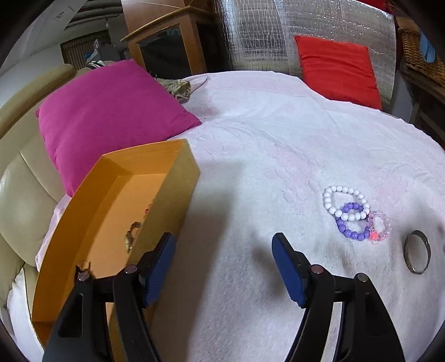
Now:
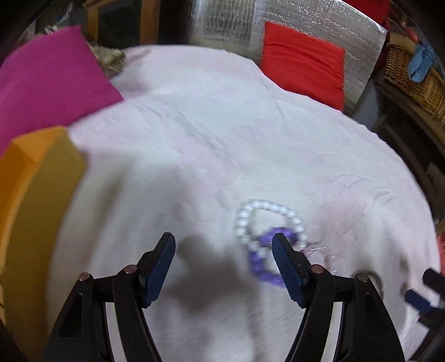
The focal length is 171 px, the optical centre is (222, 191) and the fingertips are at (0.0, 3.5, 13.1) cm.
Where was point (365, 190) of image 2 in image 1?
[406, 173]
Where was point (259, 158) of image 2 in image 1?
[328, 158]
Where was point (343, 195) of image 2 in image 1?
[390, 177]
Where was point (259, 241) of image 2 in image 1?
[341, 210]
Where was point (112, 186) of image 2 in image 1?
[230, 184]
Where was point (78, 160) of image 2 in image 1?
[195, 166]
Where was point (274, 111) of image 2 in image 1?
[328, 120]
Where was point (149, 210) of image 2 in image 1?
[265, 196]
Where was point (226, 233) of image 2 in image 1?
[319, 207]
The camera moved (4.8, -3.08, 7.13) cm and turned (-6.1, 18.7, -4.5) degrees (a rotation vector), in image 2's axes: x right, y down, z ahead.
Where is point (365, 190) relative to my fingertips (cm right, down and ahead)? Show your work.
In image 1: (406, 173)
Lens distortion: too large to triangulate
Depth by eye ≈ 19.1 cm
Right of the camera ≈ 21.8 cm
Down from the camera ≈ -0.1 cm
Offset = (right, down, depth) − fingertips = (21.8, -0.1, 19.1) − (0.0, 3.5, 13.1) = (21.8, -3.6, 6.0) cm
Between the fingers? no
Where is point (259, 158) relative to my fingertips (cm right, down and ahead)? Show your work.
In image 1: (328, 158)
Lens distortion: too large to triangulate
Depth by eye ≈ 20.0 cm
Right of the camera ≈ 4.5 cm
Down from the camera ≈ -3.9 cm
Offset = (right, down, depth) − fingertips = (4.5, -3.9, 20.0) − (0.0, 3.5, 13.1) = (4.5, -7.4, 6.9) cm
Between the fingers? no
